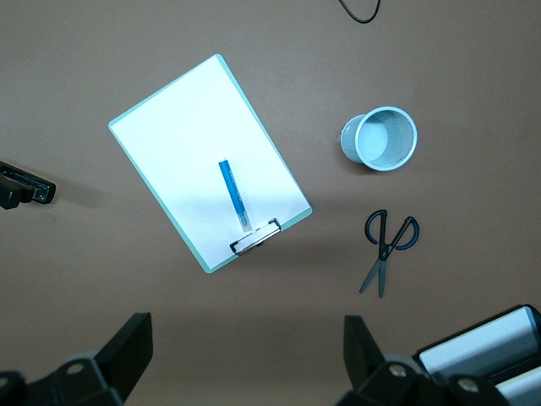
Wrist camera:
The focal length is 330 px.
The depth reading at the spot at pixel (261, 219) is 57.3 centimeters.
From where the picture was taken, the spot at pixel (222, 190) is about 56.4 centimeters away.
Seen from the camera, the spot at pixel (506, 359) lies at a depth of 60.4 centimeters.
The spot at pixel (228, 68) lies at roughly 53.3 centimeters from the camera.
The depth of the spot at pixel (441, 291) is 60.5 centimeters.
